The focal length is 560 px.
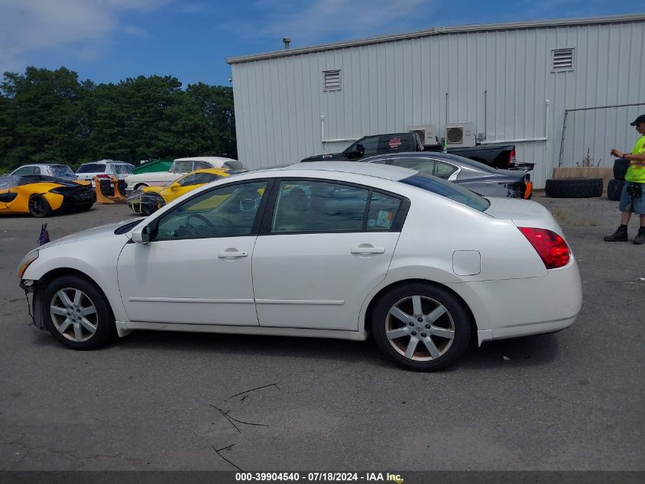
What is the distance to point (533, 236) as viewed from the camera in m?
3.99

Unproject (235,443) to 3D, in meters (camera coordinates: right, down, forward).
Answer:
(-0.52, 1.20, 3.35)

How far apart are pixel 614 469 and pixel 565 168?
1524 cm

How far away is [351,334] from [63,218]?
14413mm

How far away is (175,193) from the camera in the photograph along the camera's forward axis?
15104 mm

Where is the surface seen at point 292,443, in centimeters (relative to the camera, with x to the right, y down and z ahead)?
(-18, 119, 332)

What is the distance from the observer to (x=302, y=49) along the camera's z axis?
1998cm

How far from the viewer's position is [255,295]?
436 centimetres

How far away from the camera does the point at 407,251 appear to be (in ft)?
13.2

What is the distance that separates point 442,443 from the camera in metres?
3.25

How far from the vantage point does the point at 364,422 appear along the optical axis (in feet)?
11.5

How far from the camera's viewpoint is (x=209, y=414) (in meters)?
3.73

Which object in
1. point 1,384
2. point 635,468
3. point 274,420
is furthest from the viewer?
point 1,384

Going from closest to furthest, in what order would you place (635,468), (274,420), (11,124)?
(635,468) < (274,420) < (11,124)

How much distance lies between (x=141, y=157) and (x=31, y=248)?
4698cm

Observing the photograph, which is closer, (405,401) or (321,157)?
(405,401)

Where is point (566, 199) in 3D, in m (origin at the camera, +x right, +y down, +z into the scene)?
(6.37, -1.10, 14.64)

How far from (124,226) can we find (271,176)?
157 cm

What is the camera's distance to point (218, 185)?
4606 mm

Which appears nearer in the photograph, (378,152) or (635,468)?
(635,468)

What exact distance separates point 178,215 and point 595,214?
10130 mm

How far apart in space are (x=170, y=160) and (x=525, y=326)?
29326 millimetres
